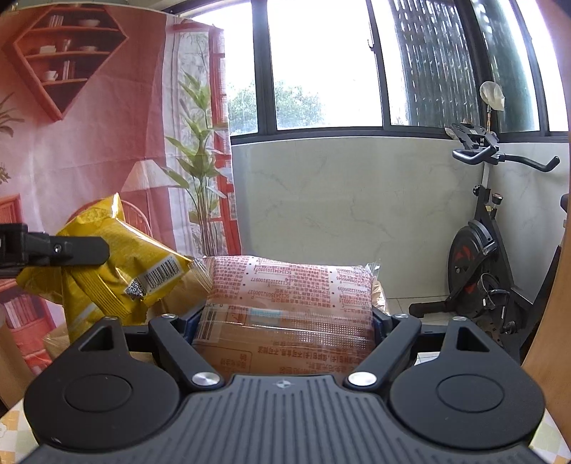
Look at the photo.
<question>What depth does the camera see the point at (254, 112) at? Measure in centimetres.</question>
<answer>~152.3 centimetres</answer>
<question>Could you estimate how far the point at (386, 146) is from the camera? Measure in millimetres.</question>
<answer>~1303 millimetres</answer>
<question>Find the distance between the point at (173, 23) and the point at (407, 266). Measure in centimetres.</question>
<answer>~181.5 centimetres</answer>
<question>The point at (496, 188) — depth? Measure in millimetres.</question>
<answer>~1047 millimetres</answer>
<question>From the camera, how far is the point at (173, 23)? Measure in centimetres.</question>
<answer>~85.8 centimetres</answer>
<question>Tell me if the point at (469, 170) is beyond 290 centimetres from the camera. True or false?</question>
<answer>false</answer>
